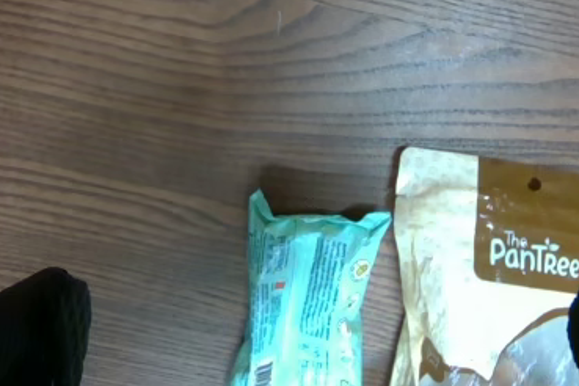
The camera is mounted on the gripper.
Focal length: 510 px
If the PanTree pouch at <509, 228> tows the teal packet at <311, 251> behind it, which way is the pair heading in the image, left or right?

Right

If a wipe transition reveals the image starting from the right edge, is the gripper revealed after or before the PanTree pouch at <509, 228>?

After

